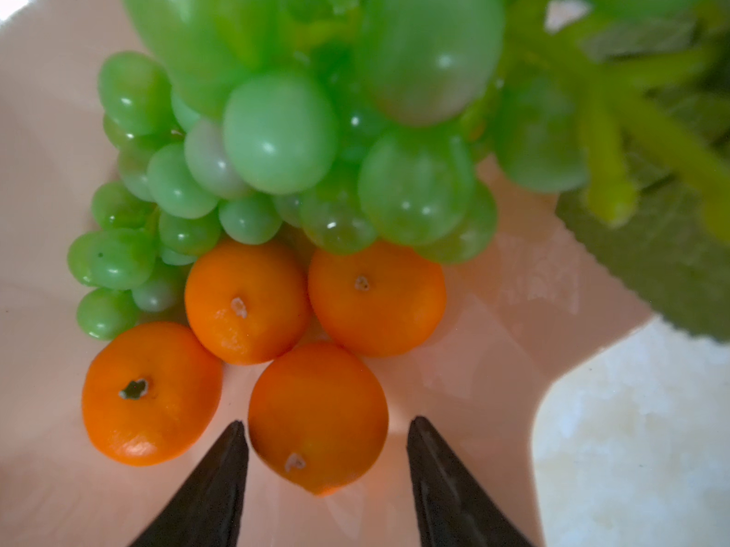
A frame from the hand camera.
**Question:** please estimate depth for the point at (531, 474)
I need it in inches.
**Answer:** 3.5 in

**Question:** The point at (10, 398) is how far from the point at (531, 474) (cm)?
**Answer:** 16.6 cm

